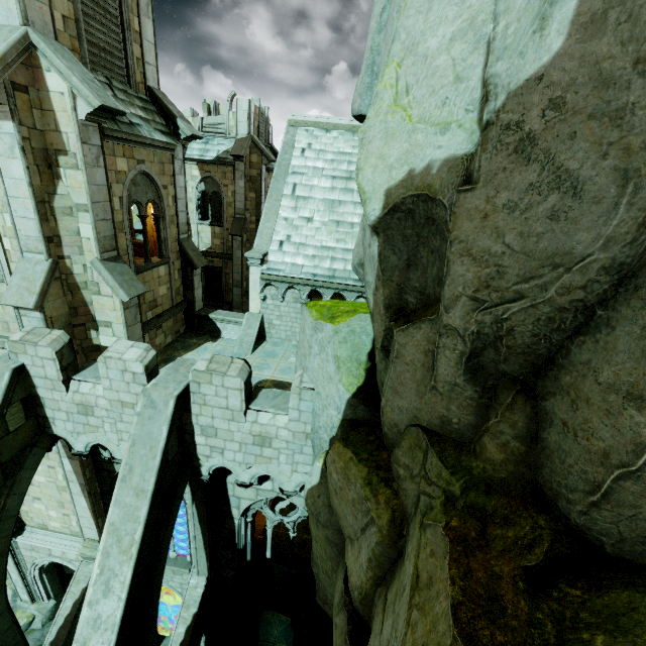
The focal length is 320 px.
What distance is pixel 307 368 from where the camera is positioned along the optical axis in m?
7.48

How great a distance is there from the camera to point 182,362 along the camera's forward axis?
8.81 meters

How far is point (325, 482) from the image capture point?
648cm

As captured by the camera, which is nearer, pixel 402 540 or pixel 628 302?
pixel 628 302

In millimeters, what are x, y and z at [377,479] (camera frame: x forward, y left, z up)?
(5102, -853, -2479)

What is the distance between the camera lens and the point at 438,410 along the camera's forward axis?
174 inches

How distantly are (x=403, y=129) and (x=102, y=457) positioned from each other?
12.9 meters

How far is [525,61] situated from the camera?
2785 millimetres

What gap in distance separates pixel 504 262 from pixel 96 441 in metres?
10.6

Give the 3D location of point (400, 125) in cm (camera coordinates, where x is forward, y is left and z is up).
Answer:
(447, -107, 273)

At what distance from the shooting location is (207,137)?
21.0 meters

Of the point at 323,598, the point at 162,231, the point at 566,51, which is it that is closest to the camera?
the point at 566,51

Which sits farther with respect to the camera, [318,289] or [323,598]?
[318,289]

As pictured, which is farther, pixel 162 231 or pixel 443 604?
pixel 162 231

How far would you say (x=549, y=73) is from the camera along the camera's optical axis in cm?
266

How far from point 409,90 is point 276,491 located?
1038 centimetres

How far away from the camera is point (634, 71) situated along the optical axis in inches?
89.4

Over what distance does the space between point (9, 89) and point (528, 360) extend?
11171 millimetres

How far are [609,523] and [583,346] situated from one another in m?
1.55

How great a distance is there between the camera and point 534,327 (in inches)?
129

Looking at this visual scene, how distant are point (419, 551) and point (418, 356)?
2318mm

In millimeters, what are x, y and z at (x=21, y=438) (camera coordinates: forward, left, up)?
(8461, 7892, -3027)

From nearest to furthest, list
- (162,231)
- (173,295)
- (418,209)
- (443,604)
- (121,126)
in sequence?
1. (443,604)
2. (418,209)
3. (121,126)
4. (162,231)
5. (173,295)
